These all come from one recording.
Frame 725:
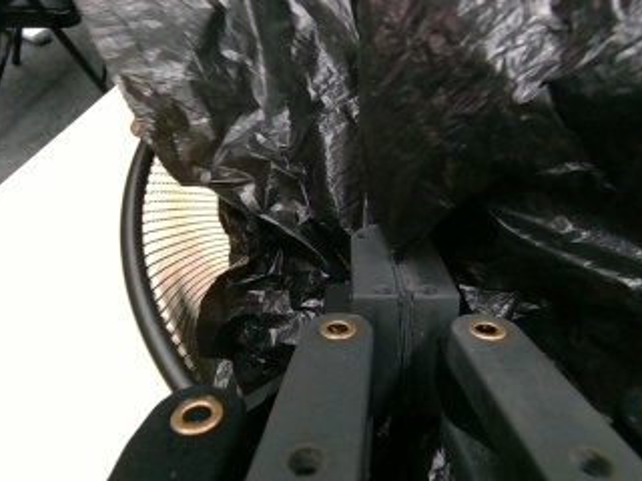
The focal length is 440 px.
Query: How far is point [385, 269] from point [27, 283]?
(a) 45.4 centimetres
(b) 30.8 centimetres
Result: (a)
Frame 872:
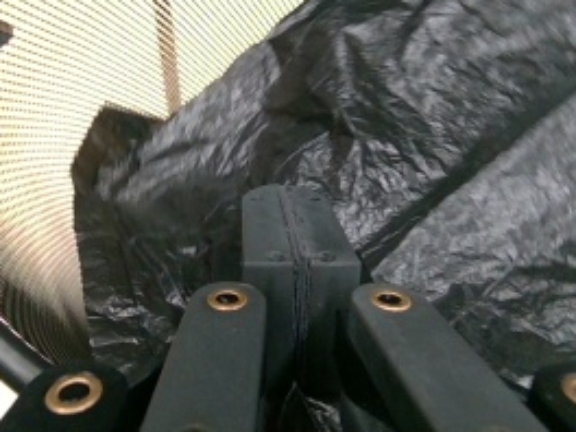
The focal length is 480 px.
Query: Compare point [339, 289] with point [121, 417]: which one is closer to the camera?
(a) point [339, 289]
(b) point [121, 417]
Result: (b)
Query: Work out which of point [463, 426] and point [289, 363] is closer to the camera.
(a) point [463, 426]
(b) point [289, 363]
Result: (a)
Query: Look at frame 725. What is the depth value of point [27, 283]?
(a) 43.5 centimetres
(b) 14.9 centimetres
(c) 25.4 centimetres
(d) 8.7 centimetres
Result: (a)
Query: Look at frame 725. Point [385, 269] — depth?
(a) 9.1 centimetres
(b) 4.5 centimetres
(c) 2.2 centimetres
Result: (a)
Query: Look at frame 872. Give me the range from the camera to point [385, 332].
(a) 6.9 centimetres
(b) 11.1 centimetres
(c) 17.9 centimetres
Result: (a)
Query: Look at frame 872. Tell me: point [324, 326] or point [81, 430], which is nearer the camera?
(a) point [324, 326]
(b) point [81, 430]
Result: (b)
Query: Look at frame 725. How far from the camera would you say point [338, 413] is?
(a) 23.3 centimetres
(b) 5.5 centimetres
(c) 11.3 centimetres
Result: (b)
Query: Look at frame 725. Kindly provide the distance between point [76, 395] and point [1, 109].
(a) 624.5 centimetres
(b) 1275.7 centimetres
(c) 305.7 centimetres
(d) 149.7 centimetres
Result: (d)
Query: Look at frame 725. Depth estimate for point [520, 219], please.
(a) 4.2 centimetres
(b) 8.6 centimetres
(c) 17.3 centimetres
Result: (b)
